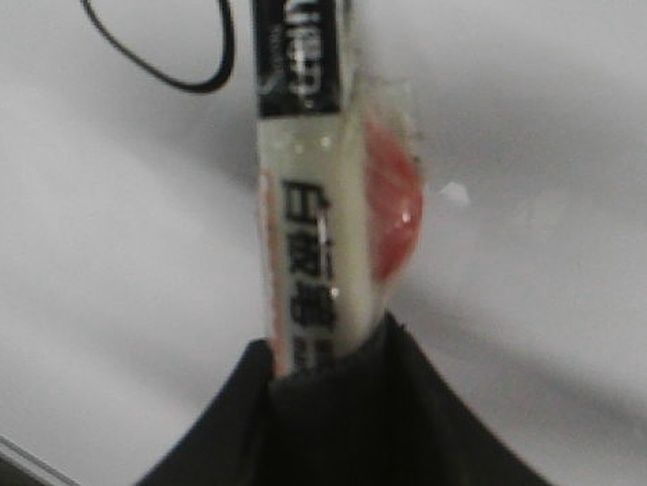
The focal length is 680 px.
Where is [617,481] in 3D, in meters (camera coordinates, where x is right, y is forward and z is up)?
(0.070, 0.167, -0.056)

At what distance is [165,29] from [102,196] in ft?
0.203

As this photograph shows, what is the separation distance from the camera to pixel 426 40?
0.381ft

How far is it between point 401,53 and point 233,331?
107mm

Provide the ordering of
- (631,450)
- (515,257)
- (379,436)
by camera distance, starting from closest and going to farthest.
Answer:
(379,436) → (515,257) → (631,450)

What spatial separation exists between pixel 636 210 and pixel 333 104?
0.191 ft

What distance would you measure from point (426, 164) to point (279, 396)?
58 millimetres

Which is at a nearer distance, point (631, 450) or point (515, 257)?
point (515, 257)

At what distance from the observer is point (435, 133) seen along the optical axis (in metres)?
0.128

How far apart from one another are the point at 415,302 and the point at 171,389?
0.371 ft

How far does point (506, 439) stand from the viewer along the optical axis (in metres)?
0.175

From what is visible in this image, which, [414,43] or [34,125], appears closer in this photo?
[414,43]

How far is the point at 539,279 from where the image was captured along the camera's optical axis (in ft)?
0.456

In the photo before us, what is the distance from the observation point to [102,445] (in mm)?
295

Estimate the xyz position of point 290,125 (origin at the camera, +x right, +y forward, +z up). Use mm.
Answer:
(-5, 100, 17)

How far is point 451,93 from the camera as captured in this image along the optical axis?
4.74 inches

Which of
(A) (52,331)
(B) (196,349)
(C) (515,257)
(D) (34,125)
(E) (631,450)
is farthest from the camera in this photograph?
(A) (52,331)

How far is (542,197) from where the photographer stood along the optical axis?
0.126 m

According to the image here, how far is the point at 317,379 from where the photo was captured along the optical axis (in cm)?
9.8

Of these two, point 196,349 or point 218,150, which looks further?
point 196,349

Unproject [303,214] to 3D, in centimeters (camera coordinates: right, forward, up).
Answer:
(-0.3, 10.2, 0.4)

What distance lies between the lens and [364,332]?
0.350 feet

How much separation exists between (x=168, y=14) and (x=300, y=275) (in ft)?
0.223
